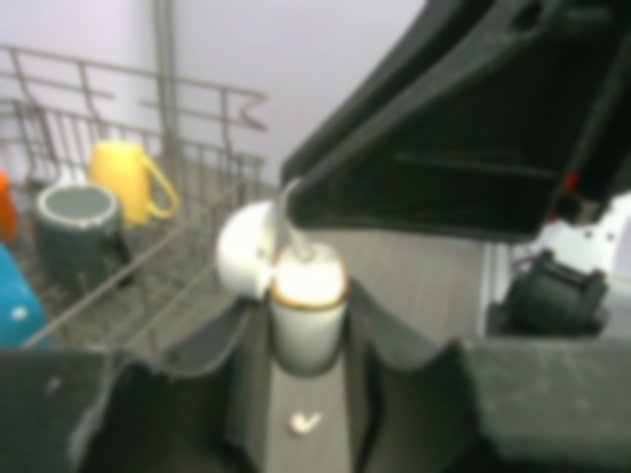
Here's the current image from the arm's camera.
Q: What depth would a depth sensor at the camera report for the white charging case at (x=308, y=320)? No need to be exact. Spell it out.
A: four inches
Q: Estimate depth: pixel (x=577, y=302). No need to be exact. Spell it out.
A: fourteen inches
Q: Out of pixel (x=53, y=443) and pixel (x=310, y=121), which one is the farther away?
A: pixel (x=310, y=121)
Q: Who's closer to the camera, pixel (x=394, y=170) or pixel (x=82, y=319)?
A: pixel (x=394, y=170)
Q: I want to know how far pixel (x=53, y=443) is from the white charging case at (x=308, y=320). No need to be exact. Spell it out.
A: three inches
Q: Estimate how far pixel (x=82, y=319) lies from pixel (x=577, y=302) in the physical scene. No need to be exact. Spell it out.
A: twenty inches
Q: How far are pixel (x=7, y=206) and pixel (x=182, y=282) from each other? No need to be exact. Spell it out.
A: nine inches
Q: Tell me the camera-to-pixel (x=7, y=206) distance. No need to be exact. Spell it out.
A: eighteen inches
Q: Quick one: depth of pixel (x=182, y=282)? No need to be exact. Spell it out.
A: nineteen inches
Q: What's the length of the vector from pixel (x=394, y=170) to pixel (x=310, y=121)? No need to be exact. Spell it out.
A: twenty-six inches
